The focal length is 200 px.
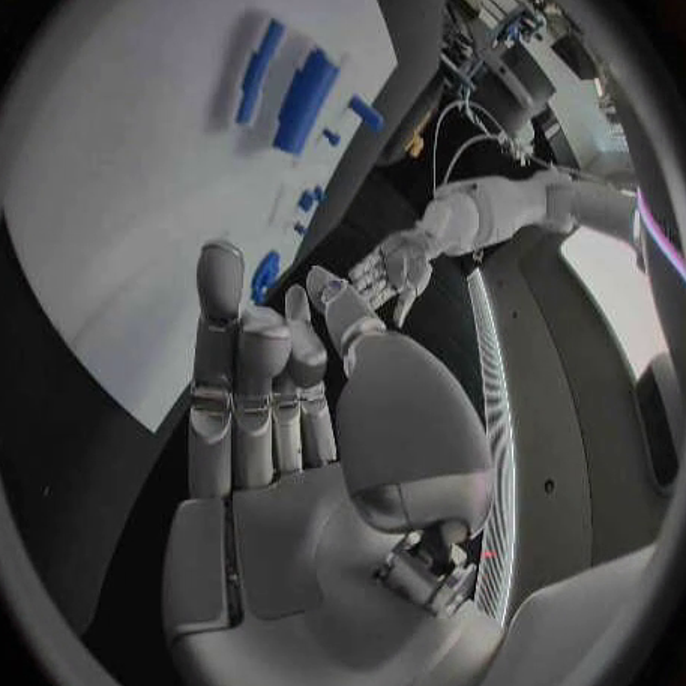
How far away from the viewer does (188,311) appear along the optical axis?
17.3 cm

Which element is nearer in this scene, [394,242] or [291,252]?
[394,242]

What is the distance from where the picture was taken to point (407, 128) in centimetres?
102.9

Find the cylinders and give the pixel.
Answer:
(303,102)

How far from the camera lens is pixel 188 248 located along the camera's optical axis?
0.414ft

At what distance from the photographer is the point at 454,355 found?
1.65 m

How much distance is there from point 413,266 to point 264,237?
255 millimetres

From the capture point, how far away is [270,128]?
0.403ft

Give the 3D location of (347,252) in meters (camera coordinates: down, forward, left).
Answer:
(-0.515, 1.391, -0.035)

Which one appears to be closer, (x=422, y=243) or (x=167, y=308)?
(x=167, y=308)

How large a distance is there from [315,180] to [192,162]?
0.788 feet

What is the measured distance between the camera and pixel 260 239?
9.71 inches

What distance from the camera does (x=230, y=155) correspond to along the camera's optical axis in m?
0.11

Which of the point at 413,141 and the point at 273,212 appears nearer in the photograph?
the point at 273,212

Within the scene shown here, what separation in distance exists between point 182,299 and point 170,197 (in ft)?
0.30

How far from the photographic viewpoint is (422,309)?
1601 millimetres

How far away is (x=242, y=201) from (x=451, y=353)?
1809 mm

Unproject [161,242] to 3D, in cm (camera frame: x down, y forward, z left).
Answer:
(-5.5, 9.5, 12.1)
